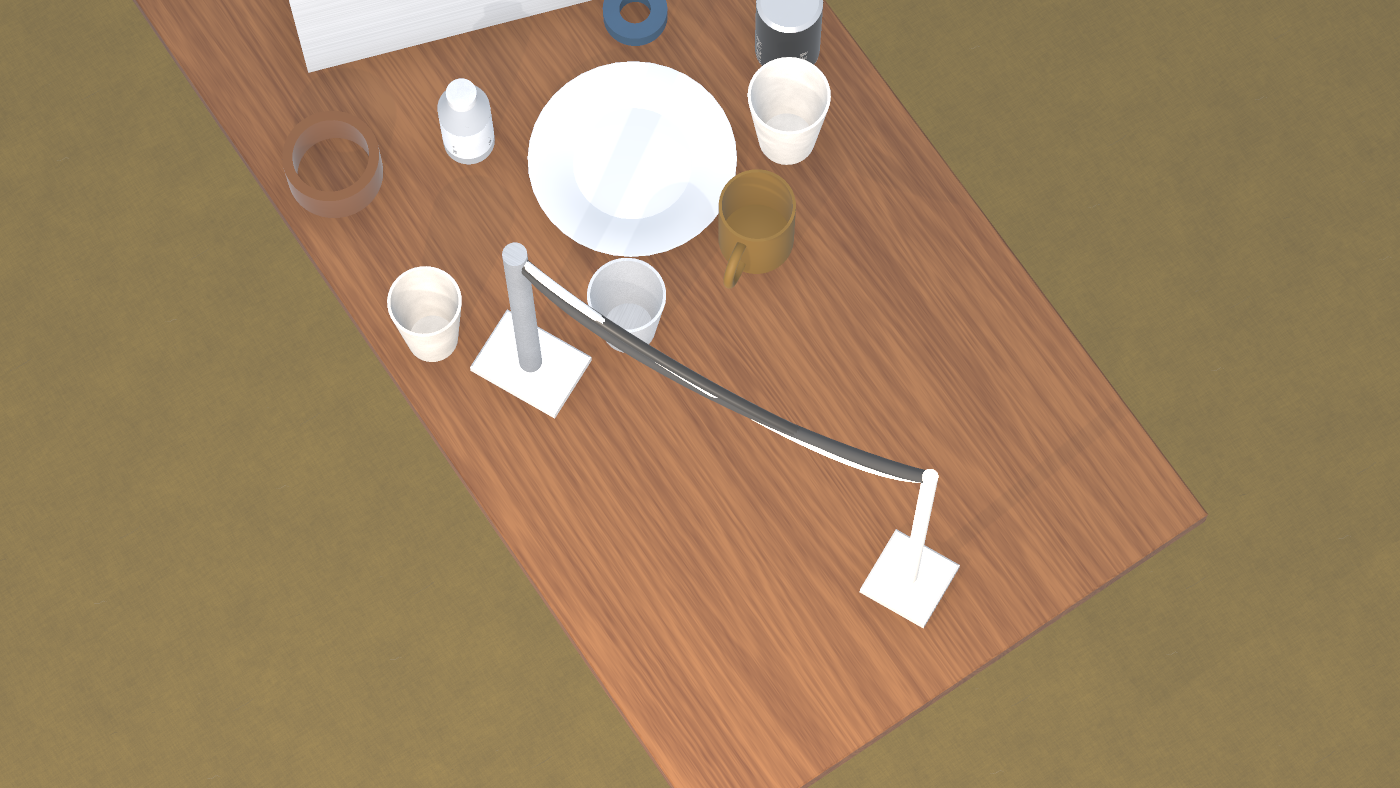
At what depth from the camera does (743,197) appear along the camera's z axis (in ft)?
12.040

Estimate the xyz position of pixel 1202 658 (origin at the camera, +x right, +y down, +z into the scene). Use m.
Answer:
(0.607, 0.319, 4.466)

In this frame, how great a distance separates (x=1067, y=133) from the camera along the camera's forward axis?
467.3cm

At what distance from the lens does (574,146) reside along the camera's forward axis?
3.714 metres

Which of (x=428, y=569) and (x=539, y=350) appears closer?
(x=539, y=350)

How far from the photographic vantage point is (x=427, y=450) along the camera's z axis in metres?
4.548

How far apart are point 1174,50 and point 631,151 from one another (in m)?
1.215

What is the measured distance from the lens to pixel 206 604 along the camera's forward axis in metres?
4.490

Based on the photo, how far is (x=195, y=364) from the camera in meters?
4.583

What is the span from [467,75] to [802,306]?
1.372 ft

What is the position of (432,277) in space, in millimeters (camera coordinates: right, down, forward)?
(-259, -113, 3579)

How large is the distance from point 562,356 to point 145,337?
110.6 cm

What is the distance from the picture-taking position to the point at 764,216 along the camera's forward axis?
369.2 centimetres

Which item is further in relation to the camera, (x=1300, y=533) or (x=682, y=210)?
(x=1300, y=533)

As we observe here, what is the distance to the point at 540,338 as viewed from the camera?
364.2 centimetres

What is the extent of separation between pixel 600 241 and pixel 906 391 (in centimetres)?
33.8

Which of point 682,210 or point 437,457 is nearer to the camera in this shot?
point 682,210
